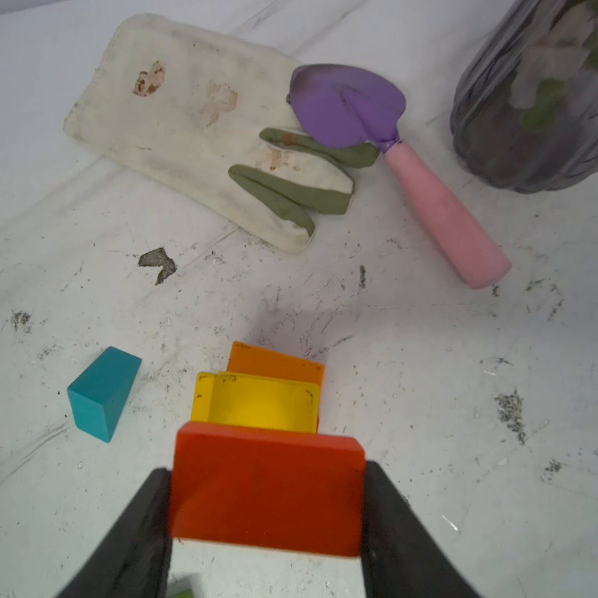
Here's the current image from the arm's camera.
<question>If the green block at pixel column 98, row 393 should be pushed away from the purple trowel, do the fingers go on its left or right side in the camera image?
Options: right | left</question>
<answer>right</answer>
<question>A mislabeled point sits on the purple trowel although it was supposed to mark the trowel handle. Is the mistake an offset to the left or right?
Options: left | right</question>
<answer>left</answer>
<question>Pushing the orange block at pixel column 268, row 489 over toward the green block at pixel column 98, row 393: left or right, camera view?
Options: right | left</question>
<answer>left</answer>
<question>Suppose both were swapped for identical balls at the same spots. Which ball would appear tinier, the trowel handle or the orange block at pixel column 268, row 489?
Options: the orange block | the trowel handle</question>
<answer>the trowel handle</answer>
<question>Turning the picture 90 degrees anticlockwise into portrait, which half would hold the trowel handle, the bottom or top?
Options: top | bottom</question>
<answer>top</answer>
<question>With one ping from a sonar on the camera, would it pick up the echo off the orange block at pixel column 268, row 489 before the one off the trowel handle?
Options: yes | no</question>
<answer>yes</answer>
